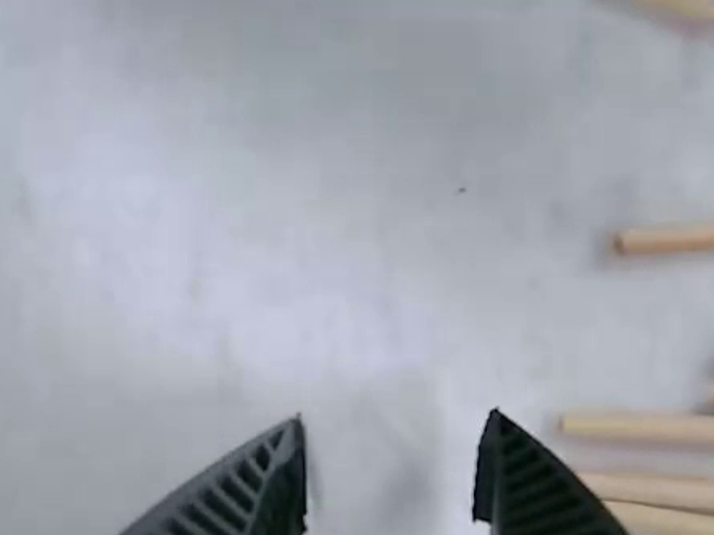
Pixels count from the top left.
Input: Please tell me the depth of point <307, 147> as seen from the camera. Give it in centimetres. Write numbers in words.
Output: fourteen centimetres
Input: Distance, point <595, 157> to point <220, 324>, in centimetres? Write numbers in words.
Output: eight centimetres
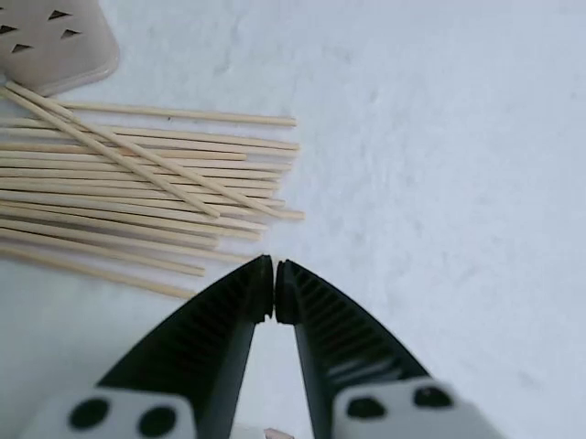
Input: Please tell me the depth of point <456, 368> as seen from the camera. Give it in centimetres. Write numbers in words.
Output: twenty-seven centimetres
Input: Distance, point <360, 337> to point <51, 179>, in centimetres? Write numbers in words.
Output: twenty-four centimetres
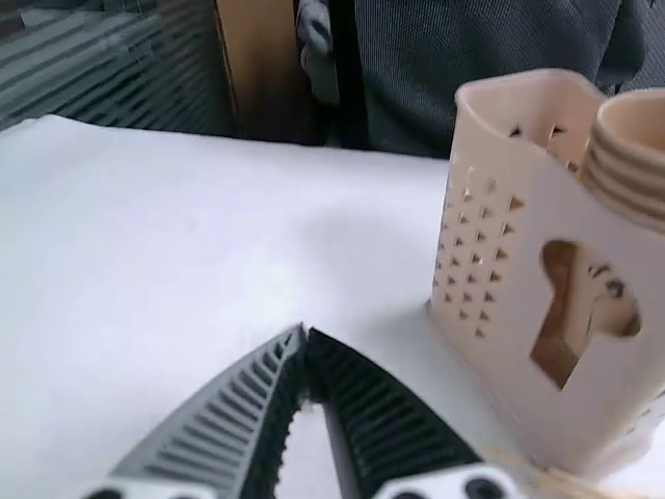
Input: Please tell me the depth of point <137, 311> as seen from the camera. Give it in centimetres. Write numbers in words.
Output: thirty centimetres
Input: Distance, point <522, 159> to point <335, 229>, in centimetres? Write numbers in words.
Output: eighteen centimetres
